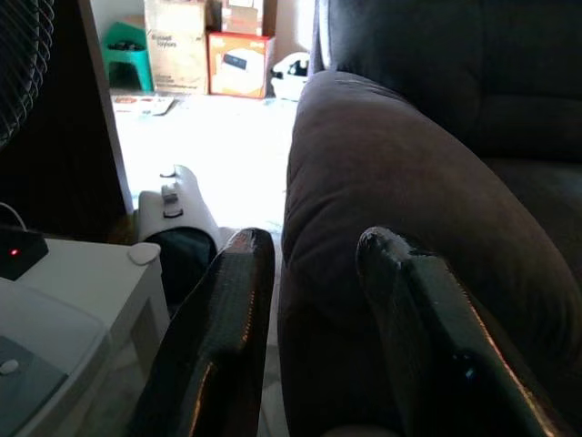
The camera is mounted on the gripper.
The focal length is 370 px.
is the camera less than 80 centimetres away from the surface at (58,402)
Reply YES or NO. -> YES
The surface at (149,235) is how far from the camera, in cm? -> 82.0 centimetres
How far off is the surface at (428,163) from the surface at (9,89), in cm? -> 34.7 centimetres
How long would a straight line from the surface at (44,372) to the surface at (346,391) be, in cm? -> 29.6 centimetres
